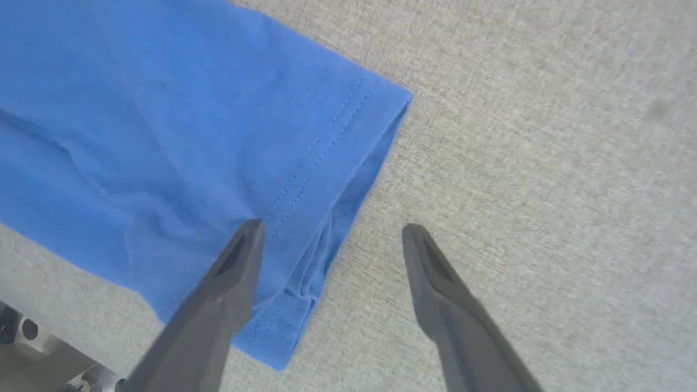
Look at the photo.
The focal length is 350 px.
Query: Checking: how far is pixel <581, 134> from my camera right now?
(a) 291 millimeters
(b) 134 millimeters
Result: b
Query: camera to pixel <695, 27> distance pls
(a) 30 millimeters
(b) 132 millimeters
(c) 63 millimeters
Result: b
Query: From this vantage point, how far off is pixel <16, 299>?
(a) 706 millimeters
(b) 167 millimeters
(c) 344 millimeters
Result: b
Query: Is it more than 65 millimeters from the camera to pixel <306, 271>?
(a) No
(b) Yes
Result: b
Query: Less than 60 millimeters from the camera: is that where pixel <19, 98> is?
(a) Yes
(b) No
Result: b
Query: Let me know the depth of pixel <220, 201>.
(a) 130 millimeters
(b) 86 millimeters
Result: a
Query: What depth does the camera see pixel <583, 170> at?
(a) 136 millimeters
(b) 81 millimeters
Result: a
